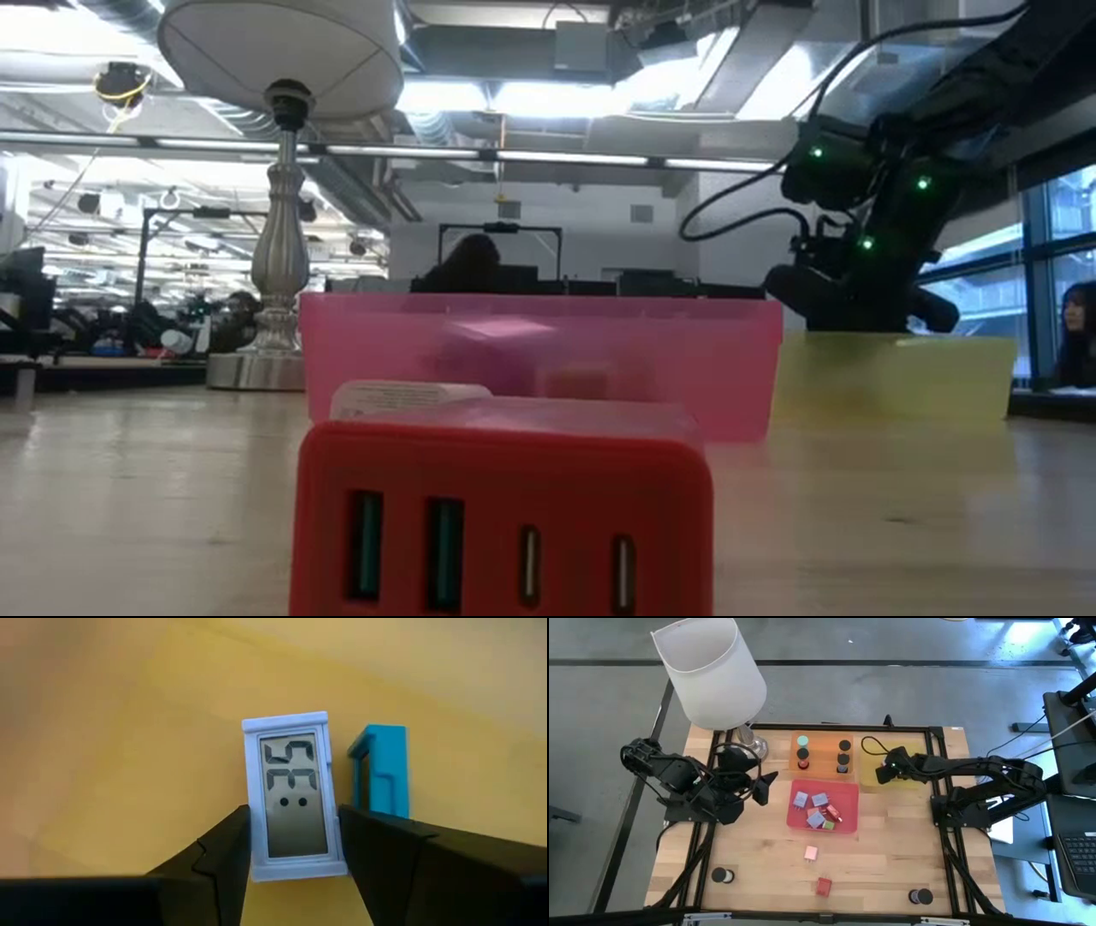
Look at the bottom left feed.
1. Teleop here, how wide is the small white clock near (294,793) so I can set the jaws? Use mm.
33 mm.
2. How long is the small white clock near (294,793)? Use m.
0.062 m.
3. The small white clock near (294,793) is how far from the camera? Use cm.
10.8 cm.
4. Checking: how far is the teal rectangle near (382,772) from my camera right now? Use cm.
10.1 cm.
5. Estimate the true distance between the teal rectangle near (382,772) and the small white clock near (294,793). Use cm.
3.3 cm.
